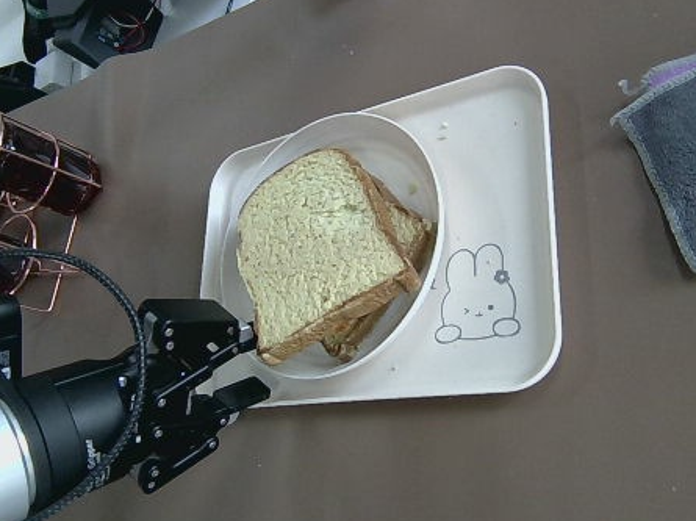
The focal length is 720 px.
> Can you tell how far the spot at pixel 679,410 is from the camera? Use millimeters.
Approximately 379 millimeters.
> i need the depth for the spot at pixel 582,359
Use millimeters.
Approximately 417 millimeters.
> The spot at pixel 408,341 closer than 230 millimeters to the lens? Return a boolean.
False
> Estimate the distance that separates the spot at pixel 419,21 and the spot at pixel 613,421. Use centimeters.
Approximately 33.6 centimeters.
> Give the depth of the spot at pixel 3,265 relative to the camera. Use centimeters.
Approximately 74.7 centimeters.
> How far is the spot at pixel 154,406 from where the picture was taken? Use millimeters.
Approximately 411 millimeters.
